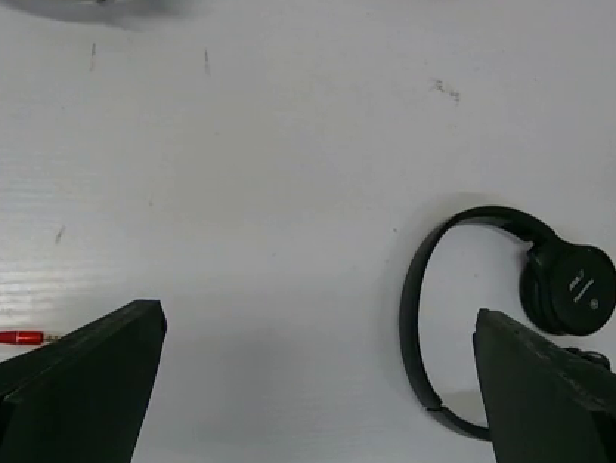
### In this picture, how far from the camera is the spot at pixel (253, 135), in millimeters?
363

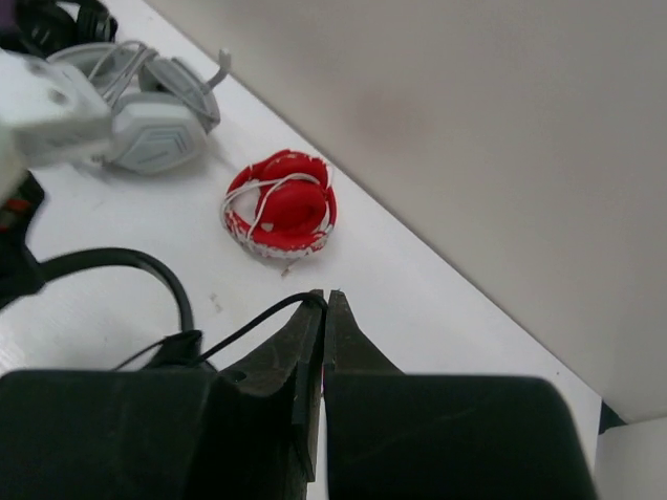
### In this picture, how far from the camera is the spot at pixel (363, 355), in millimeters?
87

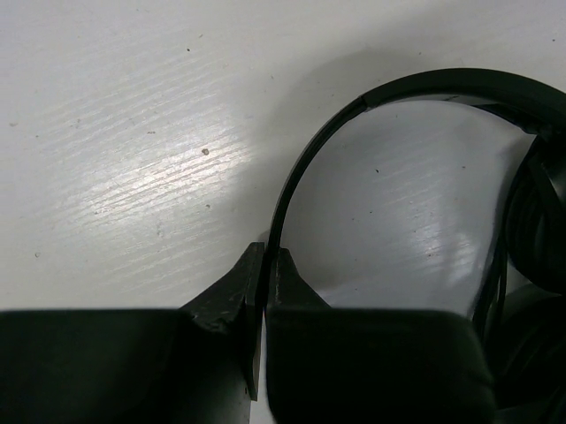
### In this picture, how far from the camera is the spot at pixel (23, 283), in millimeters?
154

